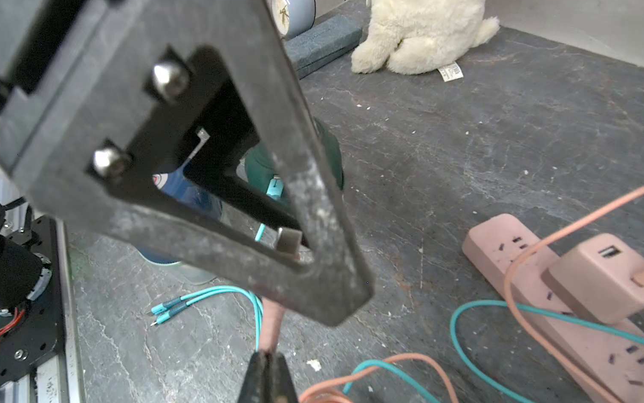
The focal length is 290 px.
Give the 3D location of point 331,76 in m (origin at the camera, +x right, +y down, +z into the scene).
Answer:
(0.010, -0.188, 0.474)

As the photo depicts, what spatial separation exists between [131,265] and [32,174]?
30.6cm

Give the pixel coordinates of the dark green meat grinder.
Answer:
(331,153)

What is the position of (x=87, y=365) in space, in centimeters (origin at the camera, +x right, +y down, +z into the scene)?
(-22.9, 15.0, 24.3)

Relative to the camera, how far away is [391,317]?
0.264 m

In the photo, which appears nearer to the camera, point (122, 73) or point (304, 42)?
point (122, 73)

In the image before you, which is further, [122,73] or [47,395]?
[47,395]

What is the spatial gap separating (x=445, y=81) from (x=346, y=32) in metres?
0.172

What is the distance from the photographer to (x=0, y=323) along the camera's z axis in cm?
25.3

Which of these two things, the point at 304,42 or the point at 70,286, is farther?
the point at 304,42

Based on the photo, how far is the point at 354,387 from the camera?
235mm

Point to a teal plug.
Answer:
(275, 187)

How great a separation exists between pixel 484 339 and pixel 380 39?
37.2 cm

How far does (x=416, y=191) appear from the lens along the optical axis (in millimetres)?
339

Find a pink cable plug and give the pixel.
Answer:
[271,326]

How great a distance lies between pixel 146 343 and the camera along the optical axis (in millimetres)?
254

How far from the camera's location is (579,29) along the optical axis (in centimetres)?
46.5

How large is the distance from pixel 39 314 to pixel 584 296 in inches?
18.89

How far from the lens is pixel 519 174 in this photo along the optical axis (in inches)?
13.57

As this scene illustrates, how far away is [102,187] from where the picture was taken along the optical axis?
0.056 meters
